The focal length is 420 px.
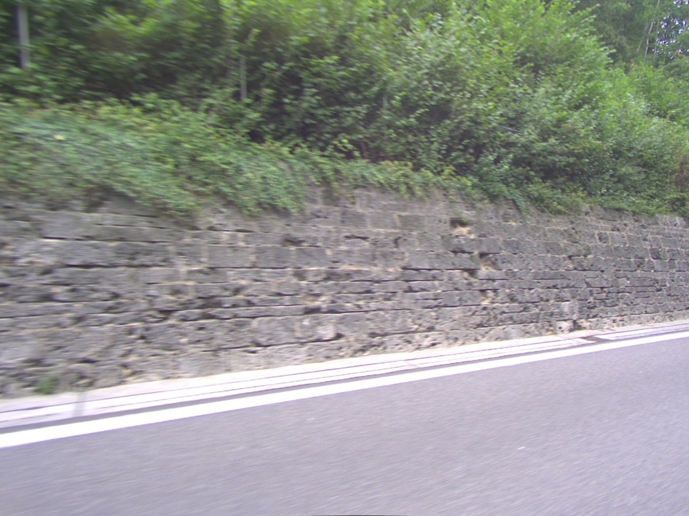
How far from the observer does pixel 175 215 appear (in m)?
5.45

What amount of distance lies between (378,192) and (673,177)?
1177 cm

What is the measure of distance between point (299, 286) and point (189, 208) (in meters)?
1.77

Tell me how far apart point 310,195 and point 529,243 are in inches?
193

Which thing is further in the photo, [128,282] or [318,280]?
[318,280]

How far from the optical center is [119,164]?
17.3ft

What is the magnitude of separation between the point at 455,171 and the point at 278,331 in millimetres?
5654

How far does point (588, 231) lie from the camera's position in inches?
392

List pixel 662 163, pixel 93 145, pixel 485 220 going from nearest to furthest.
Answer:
pixel 93 145
pixel 485 220
pixel 662 163

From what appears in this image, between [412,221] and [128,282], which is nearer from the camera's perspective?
[128,282]

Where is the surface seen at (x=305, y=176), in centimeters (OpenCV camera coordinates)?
(-60, -120, 655)

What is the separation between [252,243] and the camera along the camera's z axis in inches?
233

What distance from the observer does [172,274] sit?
210 inches

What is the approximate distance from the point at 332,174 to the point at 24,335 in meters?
4.38

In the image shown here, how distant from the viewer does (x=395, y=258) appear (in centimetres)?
699

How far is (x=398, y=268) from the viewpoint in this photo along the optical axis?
692 centimetres

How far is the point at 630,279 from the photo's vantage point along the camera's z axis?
10298 mm

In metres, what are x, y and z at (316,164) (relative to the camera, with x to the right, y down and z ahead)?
(-0.42, -1.38, 6.56)

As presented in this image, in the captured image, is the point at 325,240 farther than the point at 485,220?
No

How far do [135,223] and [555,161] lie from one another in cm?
845

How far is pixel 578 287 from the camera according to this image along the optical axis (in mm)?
9228

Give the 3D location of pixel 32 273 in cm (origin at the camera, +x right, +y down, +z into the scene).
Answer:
(-332, 16, 468)

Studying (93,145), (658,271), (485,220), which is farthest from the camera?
(658,271)
